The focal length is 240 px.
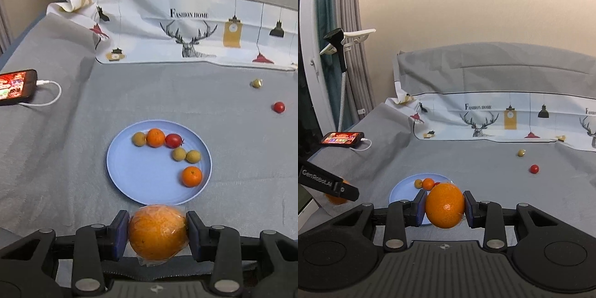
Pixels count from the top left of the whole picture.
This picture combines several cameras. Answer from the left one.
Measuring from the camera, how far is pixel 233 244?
8.2cm

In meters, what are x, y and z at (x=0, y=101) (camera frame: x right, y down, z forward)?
(-0.240, -0.078, 0.322)

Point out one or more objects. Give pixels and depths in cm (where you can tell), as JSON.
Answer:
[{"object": "white cable", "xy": [60, 90]}, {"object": "grey cloth", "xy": [38, 149], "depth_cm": 35.4}, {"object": "printed deer cloth", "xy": [197, 35], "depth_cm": 71.2}, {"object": "gold-wrapped ball", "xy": [256, 83], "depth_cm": 60.4}, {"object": "blue plate", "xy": [140, 175], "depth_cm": 43.7}, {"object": "red fruit", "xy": [174, 140], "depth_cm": 46.7}]

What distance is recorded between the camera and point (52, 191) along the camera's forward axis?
1.193 feet

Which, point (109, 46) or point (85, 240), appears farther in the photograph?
point (109, 46)

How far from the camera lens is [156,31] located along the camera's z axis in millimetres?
705

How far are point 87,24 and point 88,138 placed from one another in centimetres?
33.3

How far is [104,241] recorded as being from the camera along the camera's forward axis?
94mm

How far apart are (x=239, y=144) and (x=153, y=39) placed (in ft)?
1.492

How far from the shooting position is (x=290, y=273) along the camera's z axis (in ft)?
0.186

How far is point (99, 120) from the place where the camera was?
0.524m

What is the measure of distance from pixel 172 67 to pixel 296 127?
38.5 cm

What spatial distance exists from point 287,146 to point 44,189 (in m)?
0.521

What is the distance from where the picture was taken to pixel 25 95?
335 millimetres

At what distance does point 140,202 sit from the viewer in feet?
1.298

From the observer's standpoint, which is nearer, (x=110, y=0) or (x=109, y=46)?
(x=110, y=0)

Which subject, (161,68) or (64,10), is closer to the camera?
(64,10)

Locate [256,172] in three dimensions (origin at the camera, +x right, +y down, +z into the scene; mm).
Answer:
(220, 48, 450)
